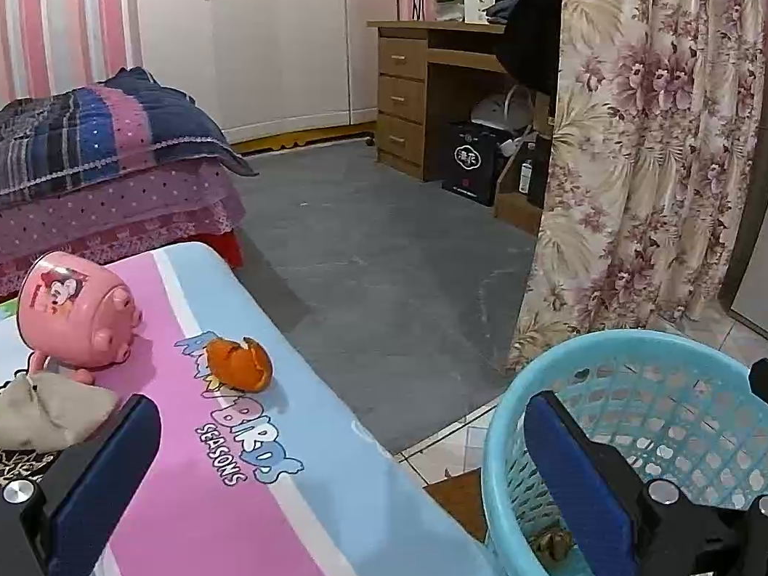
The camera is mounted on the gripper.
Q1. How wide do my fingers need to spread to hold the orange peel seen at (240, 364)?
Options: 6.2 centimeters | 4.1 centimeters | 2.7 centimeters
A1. 4.1 centimeters

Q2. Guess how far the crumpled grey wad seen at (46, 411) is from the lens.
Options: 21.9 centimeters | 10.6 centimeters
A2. 21.9 centimeters

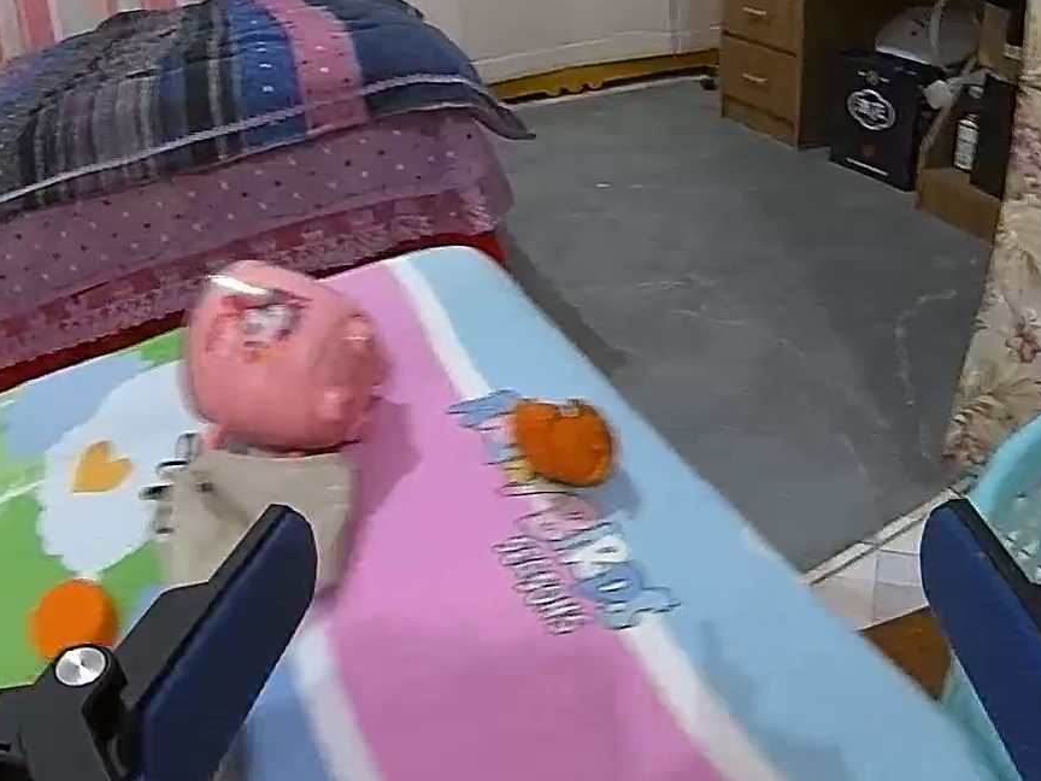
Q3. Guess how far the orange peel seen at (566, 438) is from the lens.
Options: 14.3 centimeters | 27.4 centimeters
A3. 27.4 centimeters

